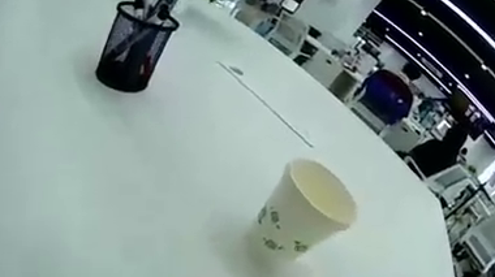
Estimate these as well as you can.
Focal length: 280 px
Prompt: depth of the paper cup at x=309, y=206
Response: Around 0.202 m.

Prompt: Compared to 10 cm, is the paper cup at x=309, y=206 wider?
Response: No.

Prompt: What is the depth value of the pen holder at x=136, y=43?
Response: Around 0.261 m.

